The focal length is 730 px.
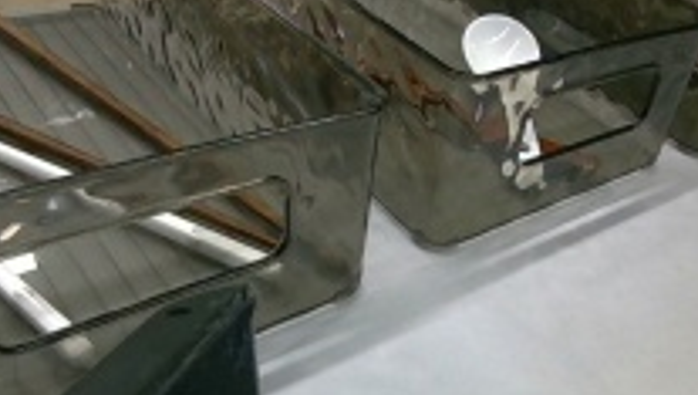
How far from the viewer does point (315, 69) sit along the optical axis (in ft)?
0.82

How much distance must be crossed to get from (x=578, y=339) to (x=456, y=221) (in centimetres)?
6.5

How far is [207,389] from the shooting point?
0.08 meters

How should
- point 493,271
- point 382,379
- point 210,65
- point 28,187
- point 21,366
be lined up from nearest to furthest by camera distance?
point 28,187
point 21,366
point 382,379
point 493,271
point 210,65

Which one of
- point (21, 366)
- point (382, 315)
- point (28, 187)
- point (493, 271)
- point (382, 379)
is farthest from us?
point (493, 271)

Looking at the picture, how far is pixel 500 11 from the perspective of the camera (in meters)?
0.44

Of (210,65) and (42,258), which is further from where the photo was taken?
(210,65)

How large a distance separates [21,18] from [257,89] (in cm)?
18.4

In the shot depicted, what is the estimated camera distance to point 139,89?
1.201 feet

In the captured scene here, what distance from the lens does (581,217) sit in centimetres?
31.3

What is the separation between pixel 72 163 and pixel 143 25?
10.0cm

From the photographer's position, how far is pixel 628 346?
0.25 metres

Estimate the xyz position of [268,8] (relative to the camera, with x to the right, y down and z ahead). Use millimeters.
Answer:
(-26, -64, 268)

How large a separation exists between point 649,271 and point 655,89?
8.1 centimetres

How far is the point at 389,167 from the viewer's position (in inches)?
11.49

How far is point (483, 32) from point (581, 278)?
0.565 feet

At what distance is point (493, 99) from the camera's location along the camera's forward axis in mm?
251

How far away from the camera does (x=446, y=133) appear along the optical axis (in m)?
0.26

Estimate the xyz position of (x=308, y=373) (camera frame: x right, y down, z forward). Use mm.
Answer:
(-12, 56, 235)

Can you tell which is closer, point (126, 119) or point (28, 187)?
point (28, 187)

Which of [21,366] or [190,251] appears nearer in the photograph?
[21,366]

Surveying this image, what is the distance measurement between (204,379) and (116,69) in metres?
0.32

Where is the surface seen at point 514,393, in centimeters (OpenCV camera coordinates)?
(5.4, 6.4, 23.1)
